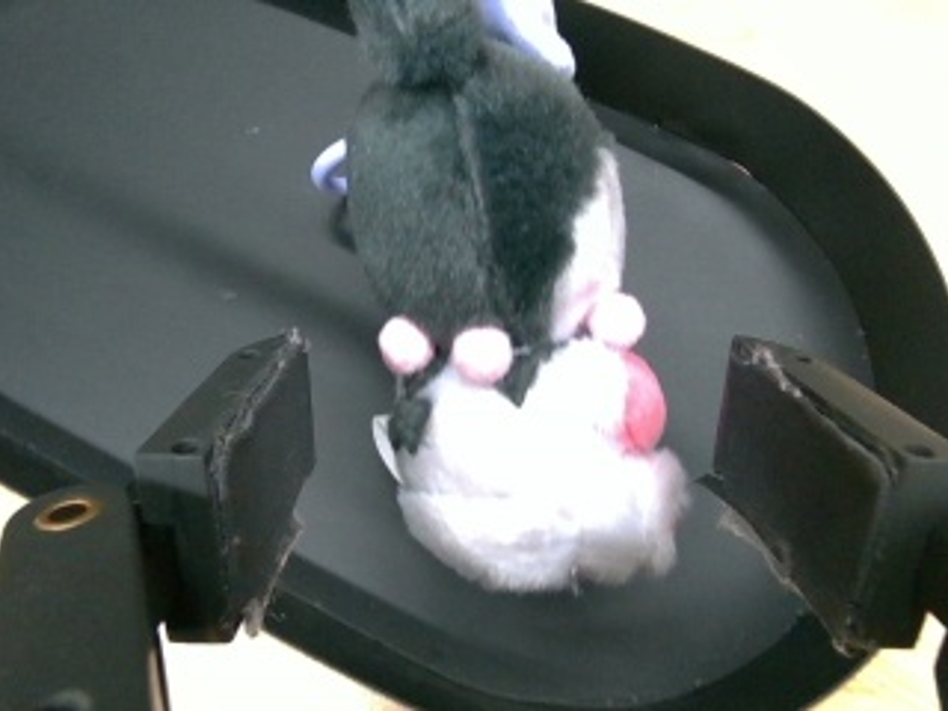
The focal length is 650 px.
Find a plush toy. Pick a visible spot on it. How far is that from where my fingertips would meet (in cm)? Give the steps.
Where the fingertips would meet: pixel (512, 392), depth: about 11.2 cm
Plush toy: pixel (543, 487), depth: about 10.6 cm
Forward = object depth - fingertip depth = 10.6 - 11.2 = -0.6 cm
Right of the fingertips: about 0.5 cm
Down from the fingertips: about 1.5 cm
Distance = sqrt(forward^2 + right^2 + down^2) = sqrt((-0.6)^2 + 0.5^2 + 1.5^2) = 1.7 cm
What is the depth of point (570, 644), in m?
0.15
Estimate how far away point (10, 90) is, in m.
0.18
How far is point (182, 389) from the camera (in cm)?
16.2
